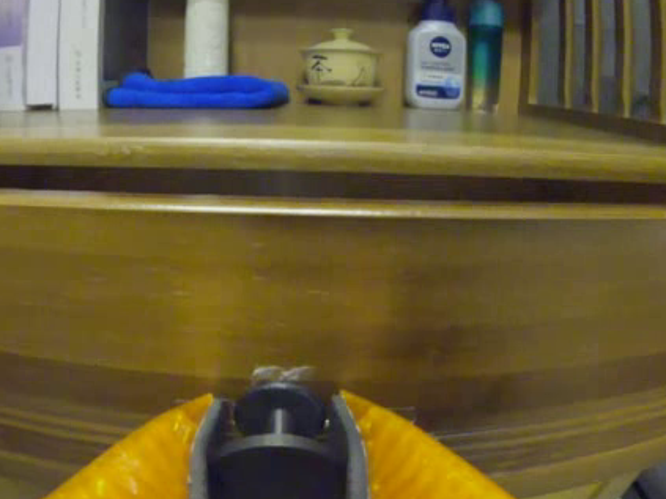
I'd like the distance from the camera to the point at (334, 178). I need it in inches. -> 7.9
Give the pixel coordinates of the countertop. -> (288, 144)
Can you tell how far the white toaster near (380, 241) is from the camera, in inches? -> not in the image
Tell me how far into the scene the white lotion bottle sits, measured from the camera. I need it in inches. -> 18.8
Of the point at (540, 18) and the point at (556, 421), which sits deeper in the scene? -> point at (540, 18)
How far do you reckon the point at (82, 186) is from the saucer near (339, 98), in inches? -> 12.5
